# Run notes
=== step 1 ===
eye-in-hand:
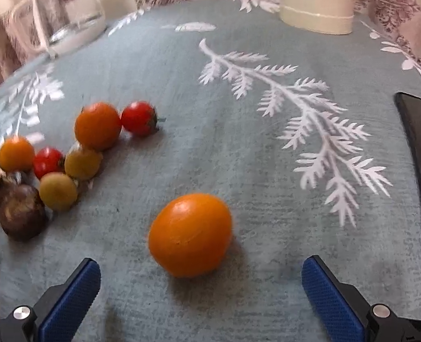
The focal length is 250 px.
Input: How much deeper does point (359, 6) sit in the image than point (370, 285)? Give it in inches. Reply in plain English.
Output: Along the optical axis, point (359, 6) is offset behind point (370, 285) by 14 inches.
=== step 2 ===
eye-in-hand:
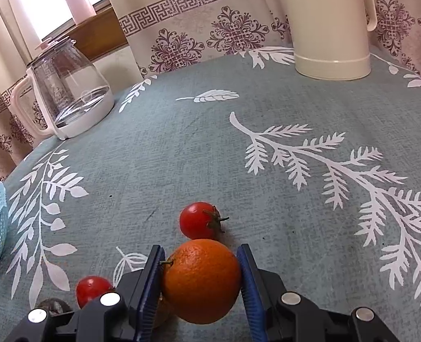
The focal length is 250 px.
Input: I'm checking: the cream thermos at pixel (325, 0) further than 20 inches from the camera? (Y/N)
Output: N
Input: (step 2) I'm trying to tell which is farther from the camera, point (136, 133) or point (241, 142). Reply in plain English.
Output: Seen from the camera, of point (136, 133) and point (241, 142) the further one is point (136, 133).
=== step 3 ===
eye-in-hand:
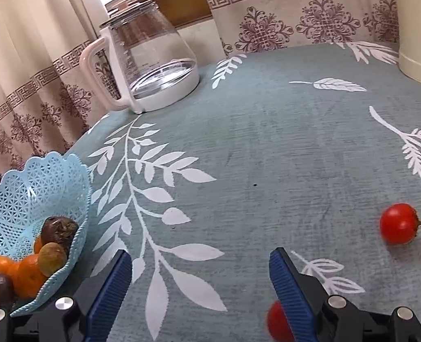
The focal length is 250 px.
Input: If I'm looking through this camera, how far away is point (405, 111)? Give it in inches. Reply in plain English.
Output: Point (405, 111) has a depth from the camera of 8 inches.
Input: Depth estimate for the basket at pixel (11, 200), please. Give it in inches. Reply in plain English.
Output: The camera sees the basket at pixel (11, 200) at a depth of 10 inches.
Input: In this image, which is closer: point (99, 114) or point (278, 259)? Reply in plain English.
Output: Of point (99, 114) and point (278, 259), the shallower in depth is point (278, 259).
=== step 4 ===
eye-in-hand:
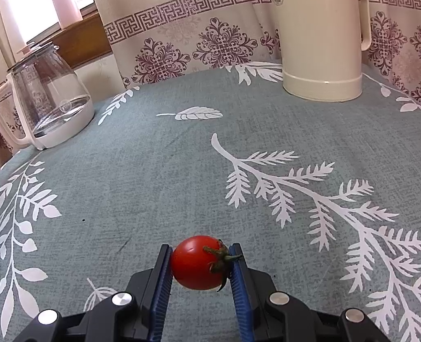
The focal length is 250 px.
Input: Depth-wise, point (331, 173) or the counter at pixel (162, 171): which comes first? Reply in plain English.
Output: Of point (331, 173) and the counter at pixel (162, 171), nearest the camera position is point (331, 173).
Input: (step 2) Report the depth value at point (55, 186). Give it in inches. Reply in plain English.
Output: Point (55, 186) appears at a camera distance of 12 inches.
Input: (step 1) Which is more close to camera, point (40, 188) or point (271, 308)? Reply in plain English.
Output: Looking at point (40, 188) and point (271, 308), the camera sits closer to point (271, 308).
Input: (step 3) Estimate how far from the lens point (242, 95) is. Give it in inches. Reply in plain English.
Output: Relative to the camera, point (242, 95) sits at a depth of 14 inches.
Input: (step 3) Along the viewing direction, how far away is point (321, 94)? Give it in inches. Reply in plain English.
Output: Point (321, 94) lies at roughly 11 inches from the camera.
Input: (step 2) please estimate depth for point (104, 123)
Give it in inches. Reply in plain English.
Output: The range from the camera to point (104, 123) is 16 inches.
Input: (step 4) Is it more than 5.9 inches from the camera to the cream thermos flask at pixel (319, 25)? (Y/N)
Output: Y
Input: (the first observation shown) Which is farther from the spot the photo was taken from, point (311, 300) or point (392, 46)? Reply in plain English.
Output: Of point (311, 300) and point (392, 46), the more remote from the camera is point (392, 46).
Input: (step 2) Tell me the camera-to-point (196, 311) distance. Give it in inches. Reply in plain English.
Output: Seen from the camera, point (196, 311) lies at a depth of 3 inches.
